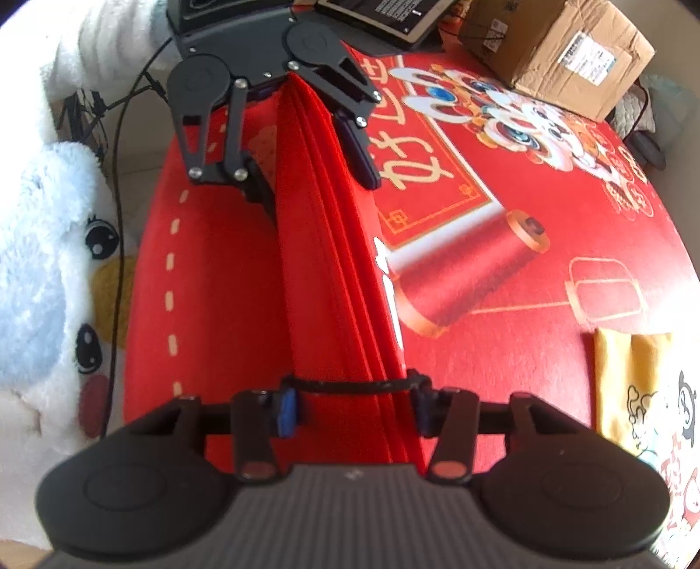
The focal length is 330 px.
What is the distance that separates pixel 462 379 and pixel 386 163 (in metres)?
0.19

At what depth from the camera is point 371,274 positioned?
0.13 meters

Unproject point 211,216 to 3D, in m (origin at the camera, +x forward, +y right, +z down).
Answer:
(0.213, -0.102, -0.062)

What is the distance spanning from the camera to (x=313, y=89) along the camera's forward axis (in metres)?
0.19

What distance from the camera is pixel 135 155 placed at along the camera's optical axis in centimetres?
97.1

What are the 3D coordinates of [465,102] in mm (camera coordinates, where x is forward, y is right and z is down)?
(348, 146, -259)

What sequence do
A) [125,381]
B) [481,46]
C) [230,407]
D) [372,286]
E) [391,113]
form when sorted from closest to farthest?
[230,407]
[372,286]
[125,381]
[391,113]
[481,46]

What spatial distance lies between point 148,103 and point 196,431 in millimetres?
1238

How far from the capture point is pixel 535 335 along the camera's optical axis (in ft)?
0.72

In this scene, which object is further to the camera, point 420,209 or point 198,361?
point 420,209

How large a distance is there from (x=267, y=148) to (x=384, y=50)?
305 mm

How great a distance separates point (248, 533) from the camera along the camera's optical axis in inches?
1.59

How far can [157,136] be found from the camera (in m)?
0.95

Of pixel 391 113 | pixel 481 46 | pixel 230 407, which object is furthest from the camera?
pixel 481 46

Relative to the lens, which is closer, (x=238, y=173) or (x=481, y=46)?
(x=238, y=173)

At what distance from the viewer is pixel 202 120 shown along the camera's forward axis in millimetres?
169

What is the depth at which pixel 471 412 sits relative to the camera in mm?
80

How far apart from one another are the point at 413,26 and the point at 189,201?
0.44m

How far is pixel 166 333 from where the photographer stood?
17.5 centimetres

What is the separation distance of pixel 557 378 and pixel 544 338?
3.4 centimetres

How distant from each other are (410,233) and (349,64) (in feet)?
0.49

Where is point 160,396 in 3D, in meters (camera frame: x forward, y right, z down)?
(0.160, -0.112, 0.055)

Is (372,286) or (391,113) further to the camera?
(391,113)
